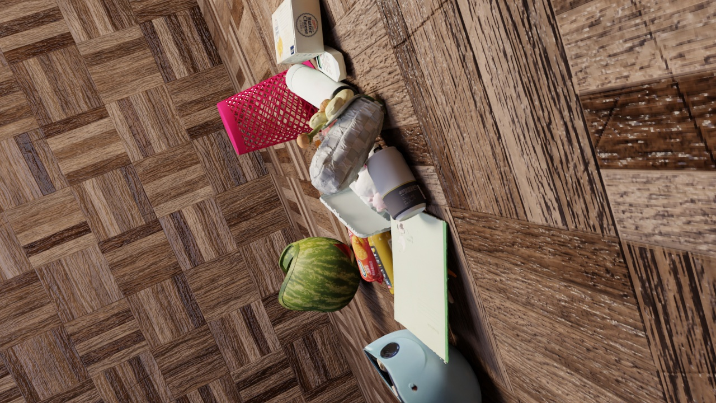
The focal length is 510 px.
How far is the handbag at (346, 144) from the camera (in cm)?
87.4
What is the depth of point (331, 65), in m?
0.959
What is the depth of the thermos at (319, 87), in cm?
102.2
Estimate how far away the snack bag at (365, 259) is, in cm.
121.2
